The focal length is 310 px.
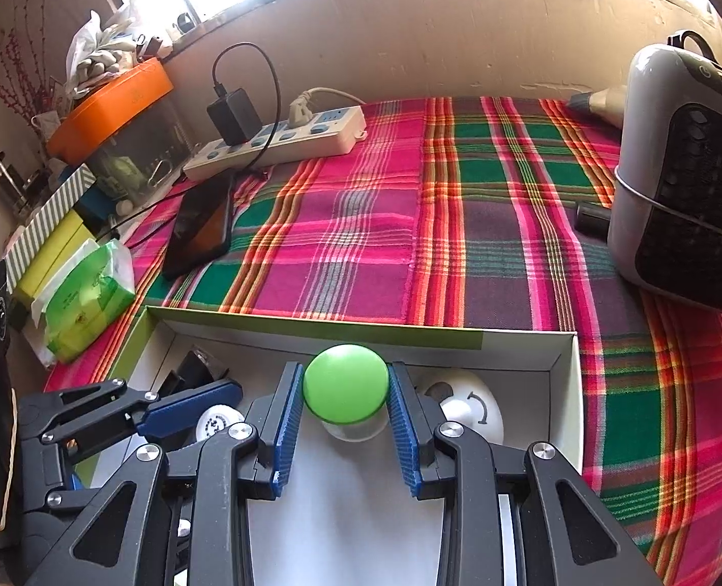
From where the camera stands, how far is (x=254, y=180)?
309 mm

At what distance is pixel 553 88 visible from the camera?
0.289 metres

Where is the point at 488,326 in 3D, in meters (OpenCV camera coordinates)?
(0.064, 0.017, 0.147)

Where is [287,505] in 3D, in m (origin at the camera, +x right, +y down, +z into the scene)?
(-0.032, 0.098, 0.116)

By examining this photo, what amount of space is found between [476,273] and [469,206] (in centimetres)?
6.1

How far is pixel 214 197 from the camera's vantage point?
0.973ft

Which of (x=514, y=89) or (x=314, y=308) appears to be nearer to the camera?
(x=314, y=308)

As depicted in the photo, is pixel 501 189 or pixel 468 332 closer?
pixel 468 332

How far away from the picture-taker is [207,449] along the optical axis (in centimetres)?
6.8

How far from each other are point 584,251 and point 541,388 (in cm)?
9.3

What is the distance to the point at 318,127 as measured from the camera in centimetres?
28.5

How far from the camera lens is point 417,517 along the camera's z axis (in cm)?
10.2

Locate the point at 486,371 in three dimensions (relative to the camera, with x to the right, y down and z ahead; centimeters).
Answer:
(5.7, 3.5, 13.0)

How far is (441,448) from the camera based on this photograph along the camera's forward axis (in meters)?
0.076

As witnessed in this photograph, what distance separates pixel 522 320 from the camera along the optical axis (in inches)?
5.63

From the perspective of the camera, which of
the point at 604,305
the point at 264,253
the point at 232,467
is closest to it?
the point at 232,467

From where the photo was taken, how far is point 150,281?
0.843ft

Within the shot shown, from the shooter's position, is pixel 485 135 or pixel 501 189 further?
pixel 485 135

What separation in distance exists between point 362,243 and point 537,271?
0.111 metres

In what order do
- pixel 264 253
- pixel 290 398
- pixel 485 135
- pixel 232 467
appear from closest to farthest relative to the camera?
pixel 232 467
pixel 290 398
pixel 264 253
pixel 485 135

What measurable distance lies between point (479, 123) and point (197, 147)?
498mm

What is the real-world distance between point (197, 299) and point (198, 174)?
24.3 centimetres

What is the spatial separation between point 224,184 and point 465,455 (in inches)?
13.39
